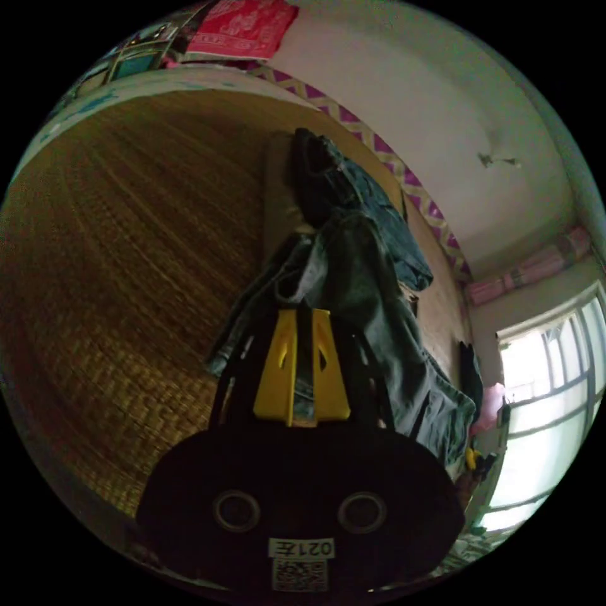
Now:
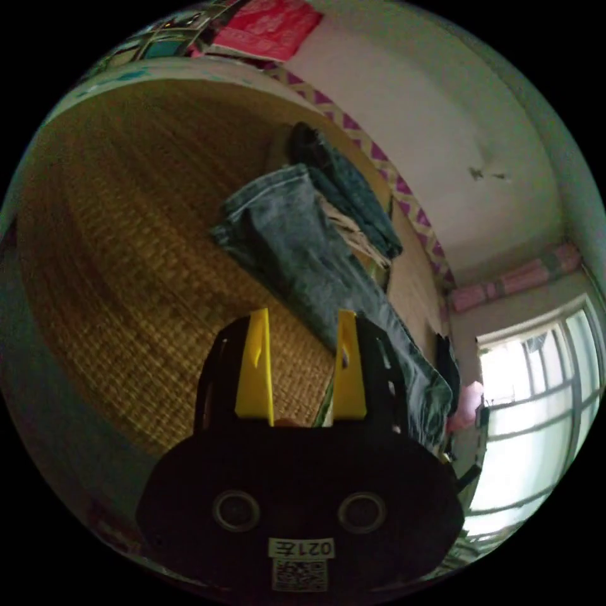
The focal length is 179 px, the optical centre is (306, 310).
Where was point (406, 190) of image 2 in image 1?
[415, 182]
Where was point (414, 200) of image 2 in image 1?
[424, 192]
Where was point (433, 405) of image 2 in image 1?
[458, 423]
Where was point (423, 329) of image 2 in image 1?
[448, 346]
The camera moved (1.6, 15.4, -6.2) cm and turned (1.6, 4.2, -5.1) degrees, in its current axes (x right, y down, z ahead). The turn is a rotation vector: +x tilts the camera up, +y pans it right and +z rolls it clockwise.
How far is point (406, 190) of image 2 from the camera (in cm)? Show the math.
Same point in image 1: (415, 182)
Lens distortion: too large to triangulate
Estimated depth ≈ 151.1 cm
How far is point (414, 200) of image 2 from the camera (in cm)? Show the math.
Same point in image 1: (424, 192)
Lens distortion: too large to triangulate
Estimated depth ≈ 154.8 cm
